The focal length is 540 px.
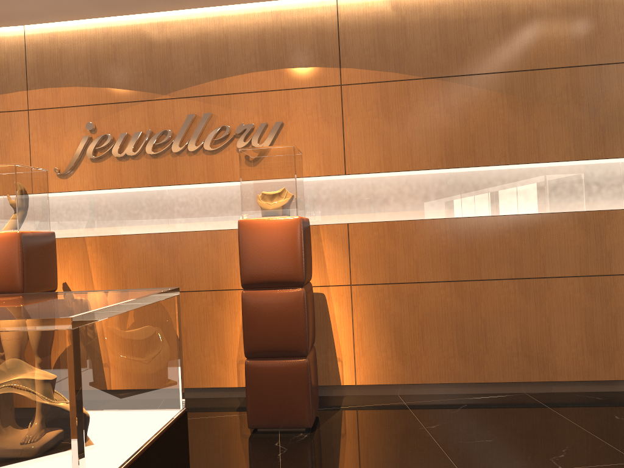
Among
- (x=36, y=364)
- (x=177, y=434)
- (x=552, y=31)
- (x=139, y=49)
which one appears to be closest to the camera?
(x=36, y=364)

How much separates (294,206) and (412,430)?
1.73 meters

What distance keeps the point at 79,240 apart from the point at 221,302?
4.54 ft

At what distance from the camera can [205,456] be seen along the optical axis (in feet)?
11.2

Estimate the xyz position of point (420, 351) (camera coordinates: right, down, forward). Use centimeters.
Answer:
(89, 97, 443)

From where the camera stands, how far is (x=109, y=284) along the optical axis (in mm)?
4722

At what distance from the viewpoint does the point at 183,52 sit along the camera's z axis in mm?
4642

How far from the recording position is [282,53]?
455 cm

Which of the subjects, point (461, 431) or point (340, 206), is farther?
point (340, 206)

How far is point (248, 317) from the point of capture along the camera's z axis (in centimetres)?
376

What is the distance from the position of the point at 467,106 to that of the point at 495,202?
807 millimetres

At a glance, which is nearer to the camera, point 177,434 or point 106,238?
point 177,434

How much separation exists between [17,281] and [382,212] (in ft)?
9.27

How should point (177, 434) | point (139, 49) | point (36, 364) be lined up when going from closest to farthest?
point (36, 364) < point (177, 434) < point (139, 49)

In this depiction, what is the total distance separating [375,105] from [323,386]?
2392mm

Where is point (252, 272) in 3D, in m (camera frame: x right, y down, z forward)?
(-0.41, 0.27, 3.75)

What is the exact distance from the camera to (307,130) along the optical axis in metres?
4.53

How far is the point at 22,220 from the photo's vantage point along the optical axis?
4034mm

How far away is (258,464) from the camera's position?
3.26 metres

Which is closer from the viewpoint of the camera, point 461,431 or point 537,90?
point 461,431

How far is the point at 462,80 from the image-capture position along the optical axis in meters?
4.38

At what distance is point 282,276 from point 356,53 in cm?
202

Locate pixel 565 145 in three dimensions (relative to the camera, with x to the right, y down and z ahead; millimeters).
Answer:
(2019, -705, 4298)
